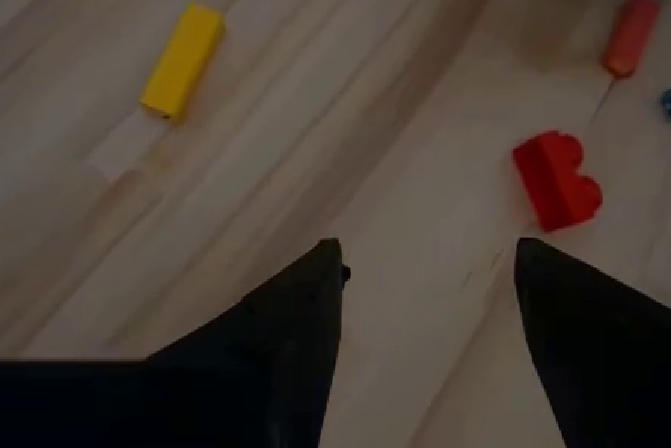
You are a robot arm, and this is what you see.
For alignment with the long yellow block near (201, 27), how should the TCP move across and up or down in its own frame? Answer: 0.131 meters left, 0.041 meters up.
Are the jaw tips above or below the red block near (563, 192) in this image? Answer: Below.
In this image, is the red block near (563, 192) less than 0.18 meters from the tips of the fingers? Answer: No.
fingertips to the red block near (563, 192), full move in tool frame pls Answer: 0.101 meters right, 0.060 meters down, 0.199 meters forward.
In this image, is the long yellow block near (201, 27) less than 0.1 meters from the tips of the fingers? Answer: No.
